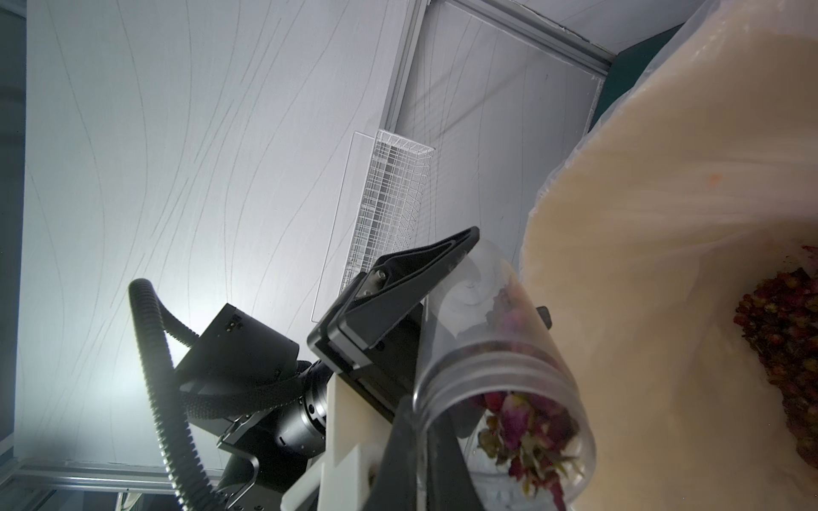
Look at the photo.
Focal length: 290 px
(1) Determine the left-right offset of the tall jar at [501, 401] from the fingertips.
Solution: 0.9 inches to the right
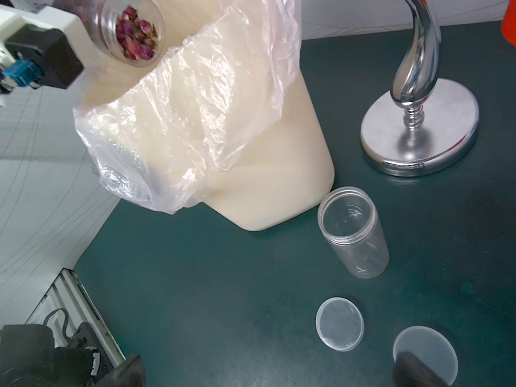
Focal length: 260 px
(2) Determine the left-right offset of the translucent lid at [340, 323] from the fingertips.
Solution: 3.4 inches to the right
